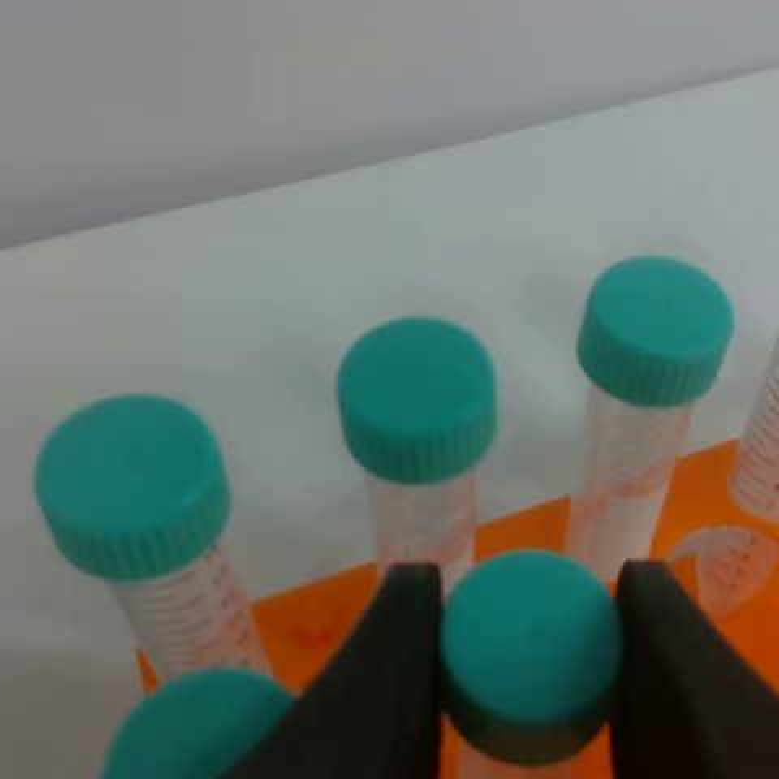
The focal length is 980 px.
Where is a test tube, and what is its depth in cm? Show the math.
Position in the image: (529, 654)
Endpoints: (443, 664), (619, 664)
Span in the image = 619 - 443 = 176 px
True span ≈ 1.8 cm
Distance = focal length × true span / span in the image = 980 × 1.8 / 176 = 10.0 cm
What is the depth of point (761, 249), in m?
0.375
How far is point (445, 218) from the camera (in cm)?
38.2
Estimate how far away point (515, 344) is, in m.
0.341
